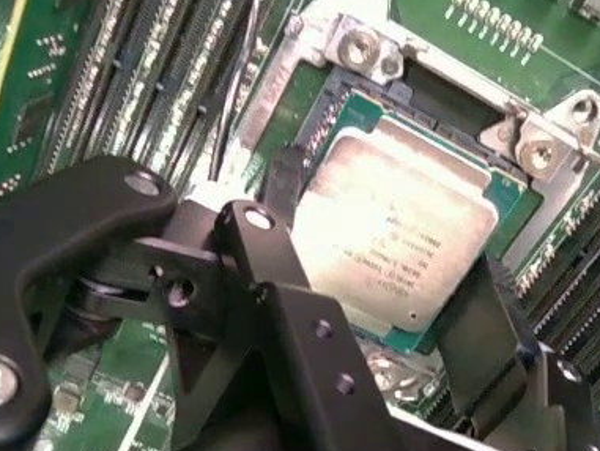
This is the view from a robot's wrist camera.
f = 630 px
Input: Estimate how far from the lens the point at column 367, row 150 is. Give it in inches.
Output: 5.3 in
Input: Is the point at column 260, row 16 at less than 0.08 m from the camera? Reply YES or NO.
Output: NO
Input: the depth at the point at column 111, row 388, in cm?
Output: 18.0 cm
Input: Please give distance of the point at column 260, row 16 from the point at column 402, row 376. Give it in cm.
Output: 9.5 cm
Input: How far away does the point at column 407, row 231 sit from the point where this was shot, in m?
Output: 0.141 m
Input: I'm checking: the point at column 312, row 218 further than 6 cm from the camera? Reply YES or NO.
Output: YES
